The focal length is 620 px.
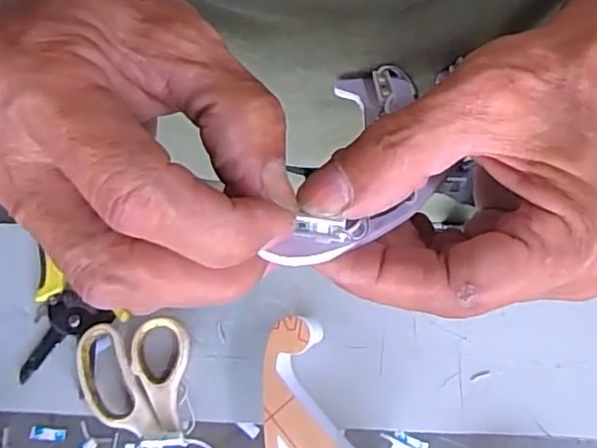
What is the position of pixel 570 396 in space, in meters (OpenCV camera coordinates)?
(0.192, 0.121, 0.413)

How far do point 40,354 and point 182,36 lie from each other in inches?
14.76

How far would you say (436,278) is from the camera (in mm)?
174

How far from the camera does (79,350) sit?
18.84 inches

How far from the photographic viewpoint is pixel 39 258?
0.521 m

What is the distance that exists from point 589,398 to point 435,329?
117 millimetres

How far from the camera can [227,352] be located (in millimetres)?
474

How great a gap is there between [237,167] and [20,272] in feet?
1.316

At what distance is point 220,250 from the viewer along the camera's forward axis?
0.546 ft

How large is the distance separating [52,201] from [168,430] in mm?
327

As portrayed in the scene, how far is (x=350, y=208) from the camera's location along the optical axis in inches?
7.16

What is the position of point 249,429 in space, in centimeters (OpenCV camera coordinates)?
(-3.0, 14.5, 45.9)

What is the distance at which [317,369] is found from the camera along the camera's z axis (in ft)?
1.494

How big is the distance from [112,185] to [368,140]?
7.0cm

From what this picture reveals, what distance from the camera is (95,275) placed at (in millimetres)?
166

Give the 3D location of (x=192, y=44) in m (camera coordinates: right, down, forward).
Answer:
(-0.030, -0.053, 0.188)

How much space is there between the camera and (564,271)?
0.165 metres
